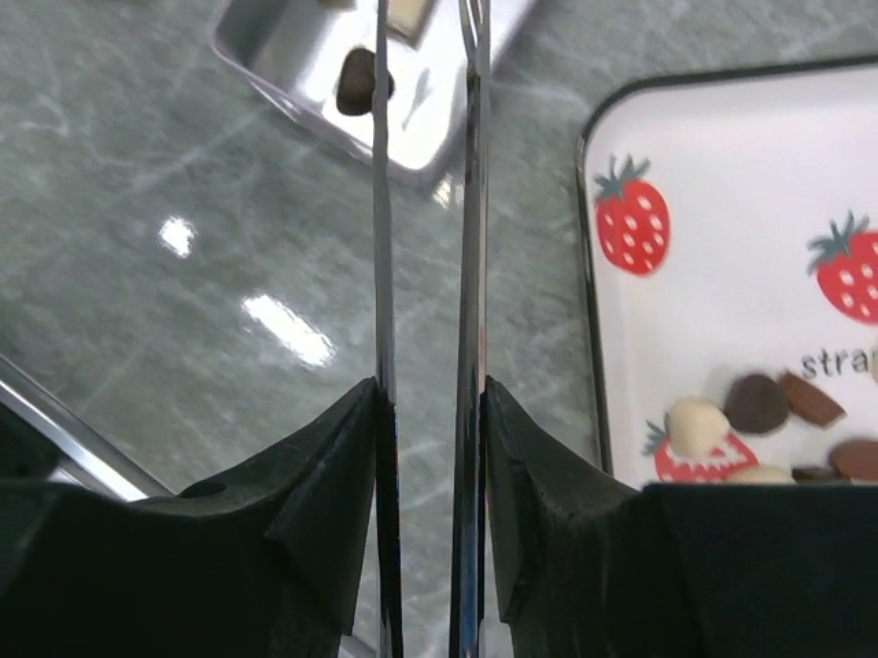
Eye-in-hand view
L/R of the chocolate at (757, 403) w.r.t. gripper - right
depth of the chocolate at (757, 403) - 11.0 in
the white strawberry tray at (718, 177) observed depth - 11.5 in
